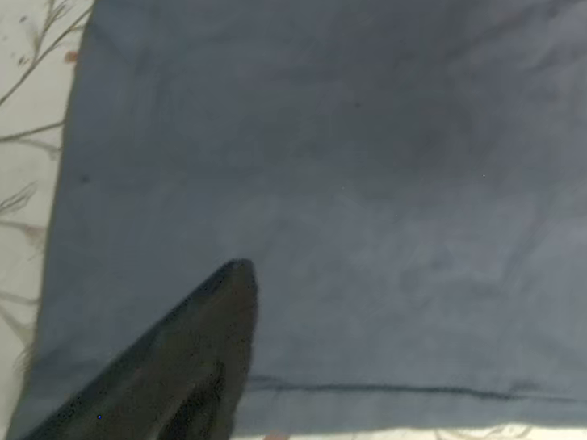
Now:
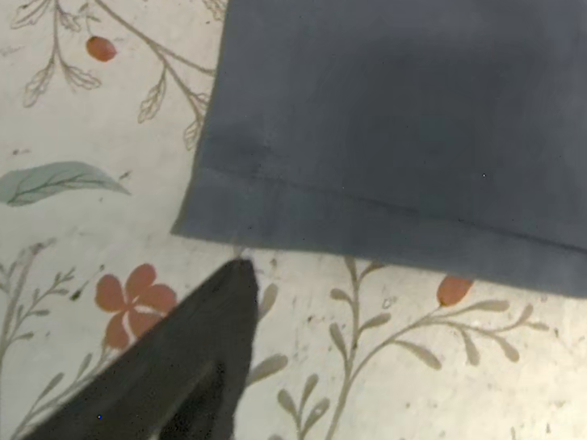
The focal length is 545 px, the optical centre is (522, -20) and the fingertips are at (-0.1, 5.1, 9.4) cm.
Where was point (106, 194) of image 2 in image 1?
out of view
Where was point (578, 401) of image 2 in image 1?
out of view
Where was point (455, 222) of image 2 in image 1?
[266, 389]
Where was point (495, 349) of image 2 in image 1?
out of view
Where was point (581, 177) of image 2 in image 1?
[377, 321]
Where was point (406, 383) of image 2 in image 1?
out of view
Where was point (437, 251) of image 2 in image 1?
[253, 418]
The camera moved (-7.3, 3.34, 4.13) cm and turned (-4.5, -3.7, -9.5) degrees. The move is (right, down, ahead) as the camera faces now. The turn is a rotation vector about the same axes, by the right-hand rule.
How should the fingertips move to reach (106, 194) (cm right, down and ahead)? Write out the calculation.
Match in image 1: out of view, so can't triangulate
Depth by eye ≈ 14.4 cm
Right of the camera ≈ -11.0 cm
Down from the camera ≈ 5.3 cm
From the fingertips = (right, down, depth) - fingertips = (-11.0, 5.3, 14.4) - (-0.1, 5.1, 9.4) = (-10.9, 0.2, 5.0) cm
Between the fingers? no
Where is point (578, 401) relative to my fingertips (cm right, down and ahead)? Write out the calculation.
Match in image 1: out of view, so can't triangulate
Depth by eye ≈ 15.2 cm
Right of the camera ≈ 1.6 cm
Down from the camera ≈ 11.0 cm
From the fingertips = (right, down, depth) - fingertips = (1.6, 11.0, 15.2) - (-0.1, 5.1, 9.4) = (1.7, 5.9, 5.8) cm
Between the fingers? no
